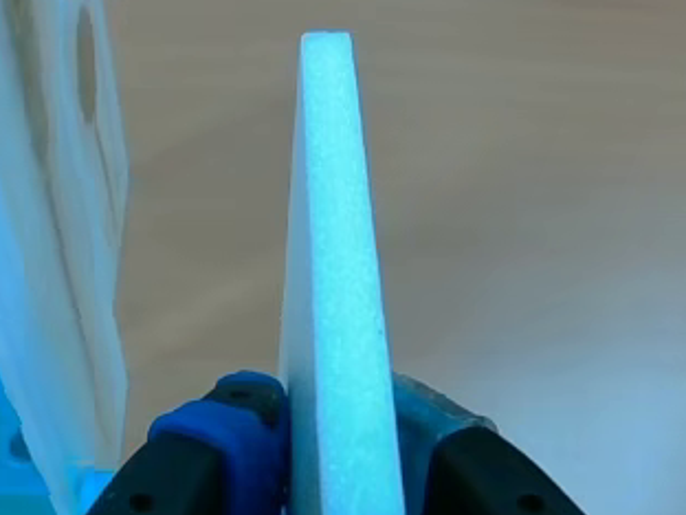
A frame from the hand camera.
### How far does the camera sit from pixel 231,461? Roughly is fine.
about 12 cm

### Compute the norm of the vector from pixel 231,461 to pixel 469,434. Roughly is fine.
about 3 cm

### How far is pixel 539,491 away from pixel 504,309? Roughly is fine.
about 10 cm

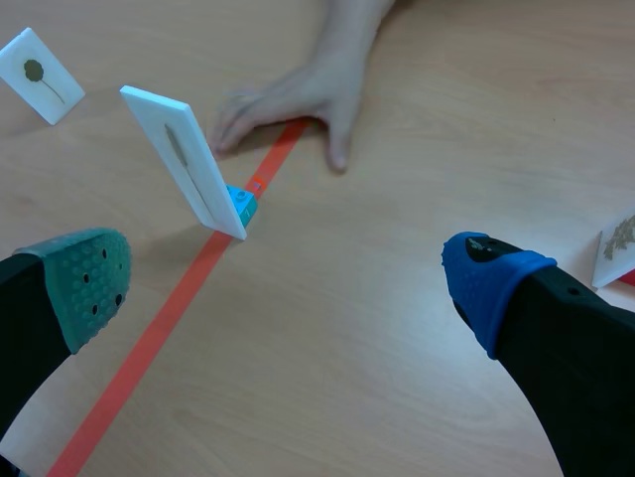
### How far does the camera sit from the round leaf at 40,75? Roughly is fine.
about 42 cm

### Compute the norm of the vector from pixel 171,388 to the round leaf at 40,75. Roughly is fine.
about 37 cm

### How far is pixel 528,411 away from pixel 228,81? Roughly is fine.
about 45 cm

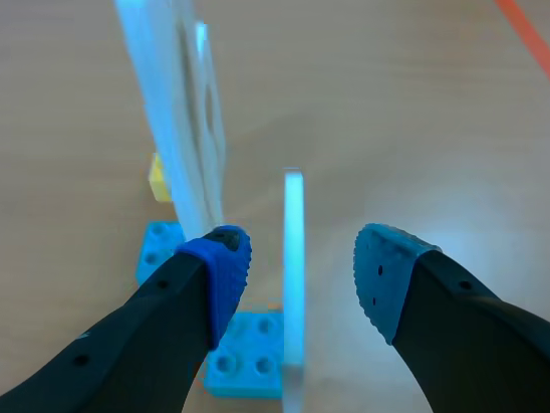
### How far does the camera sit from pixel 417,68? Roughly is fine.
about 32 cm

### Compute the norm of the vector from the light blue brick at 246,354 to pixel 417,68. Roughly is fine.
about 27 cm

### How far is pixel 221,174 away from pixel 508,249? Roughly is fine.
about 17 cm

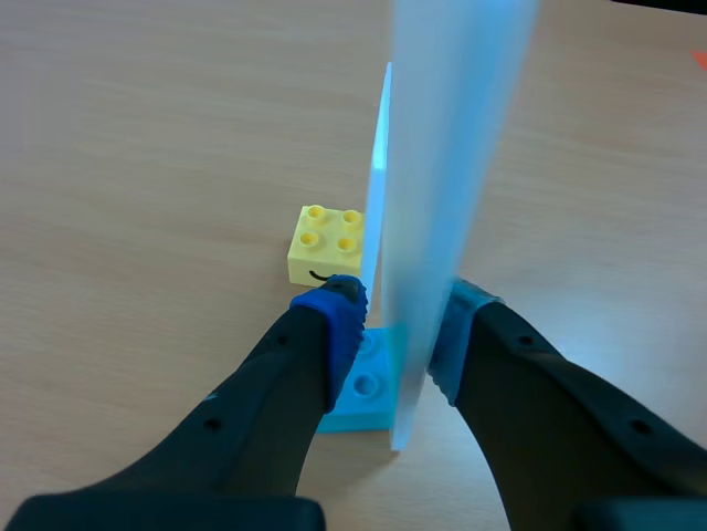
### How far does the camera sit from the blue brick at 365,389? Roughly is fine.
about 14 cm

### Compute the norm of the vector from pixel 608,254 to pixel 158,172. Roughly is fine.
about 24 cm

### How far is pixel 411,466 away from the blue brick at 365,389? Roughly is fine.
about 4 cm

